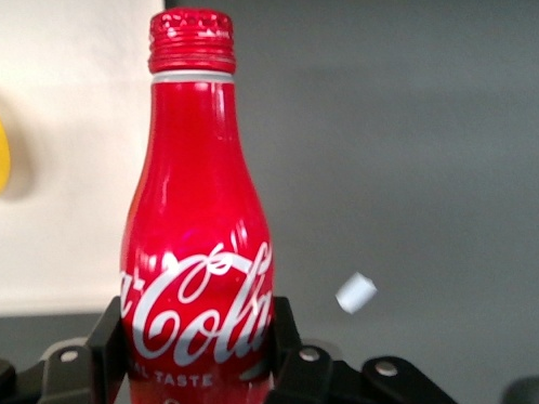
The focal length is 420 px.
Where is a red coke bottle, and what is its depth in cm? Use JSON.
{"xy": [196, 262], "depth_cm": 11.6}
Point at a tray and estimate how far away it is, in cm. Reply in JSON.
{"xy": [29, 13], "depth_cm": 27.4}
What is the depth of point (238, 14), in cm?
27.9
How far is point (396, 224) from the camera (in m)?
0.32
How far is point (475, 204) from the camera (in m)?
0.32
